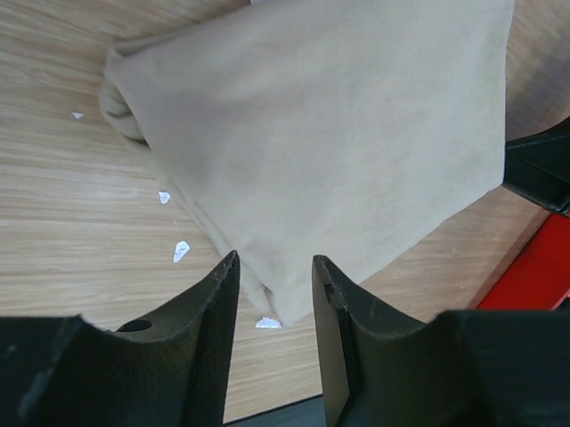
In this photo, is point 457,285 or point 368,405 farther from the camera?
point 457,285

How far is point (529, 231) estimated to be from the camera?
0.489 m

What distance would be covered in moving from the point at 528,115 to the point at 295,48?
27.9 cm

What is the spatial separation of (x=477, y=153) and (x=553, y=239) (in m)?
0.313

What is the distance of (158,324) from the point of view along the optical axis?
0.074 metres

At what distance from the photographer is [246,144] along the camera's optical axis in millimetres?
189

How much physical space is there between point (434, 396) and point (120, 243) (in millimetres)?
194

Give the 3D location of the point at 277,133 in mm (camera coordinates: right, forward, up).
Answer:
(-5, 194, 45)

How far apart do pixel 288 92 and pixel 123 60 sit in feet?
0.262

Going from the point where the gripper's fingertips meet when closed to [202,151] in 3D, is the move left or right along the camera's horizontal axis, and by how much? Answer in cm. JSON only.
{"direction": "left", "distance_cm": 4.0}

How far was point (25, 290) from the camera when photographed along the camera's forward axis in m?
0.187

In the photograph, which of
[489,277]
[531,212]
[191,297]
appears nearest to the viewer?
[191,297]

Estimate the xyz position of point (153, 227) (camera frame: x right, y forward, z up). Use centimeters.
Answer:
(-7.7, 20.5, -0.7)

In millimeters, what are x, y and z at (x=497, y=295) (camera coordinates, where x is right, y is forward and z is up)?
(321, 525, -122)

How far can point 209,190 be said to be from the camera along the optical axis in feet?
0.644

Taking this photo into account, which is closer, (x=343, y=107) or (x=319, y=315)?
(x=319, y=315)

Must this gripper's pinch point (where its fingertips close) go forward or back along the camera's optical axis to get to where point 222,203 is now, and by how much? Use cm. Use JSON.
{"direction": "forward", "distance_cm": 5.4}

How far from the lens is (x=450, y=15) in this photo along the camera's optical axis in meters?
0.207

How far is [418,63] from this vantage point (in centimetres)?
21.3

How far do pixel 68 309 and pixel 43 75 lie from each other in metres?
0.133

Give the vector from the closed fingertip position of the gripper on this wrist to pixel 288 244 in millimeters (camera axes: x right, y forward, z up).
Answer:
(5, 88, -1)

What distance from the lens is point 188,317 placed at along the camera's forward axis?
0.261 ft

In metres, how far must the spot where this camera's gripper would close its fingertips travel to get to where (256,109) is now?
0.081

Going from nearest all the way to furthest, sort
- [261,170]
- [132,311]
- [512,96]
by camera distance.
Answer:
[261,170]
[132,311]
[512,96]

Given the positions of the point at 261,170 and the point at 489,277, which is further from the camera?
the point at 489,277

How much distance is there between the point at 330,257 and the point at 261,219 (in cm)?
7.3

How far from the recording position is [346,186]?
23.6 centimetres
